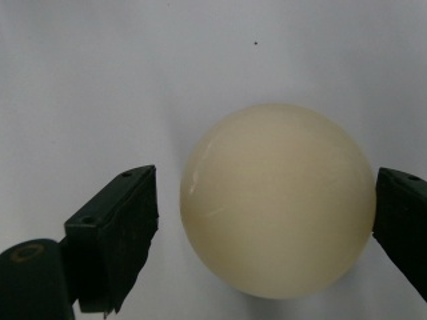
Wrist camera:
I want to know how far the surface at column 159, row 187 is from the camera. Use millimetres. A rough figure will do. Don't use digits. one hundred thirty-three millimetres
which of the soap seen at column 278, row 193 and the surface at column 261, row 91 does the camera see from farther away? the surface at column 261, row 91
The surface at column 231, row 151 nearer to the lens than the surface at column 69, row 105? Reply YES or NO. YES
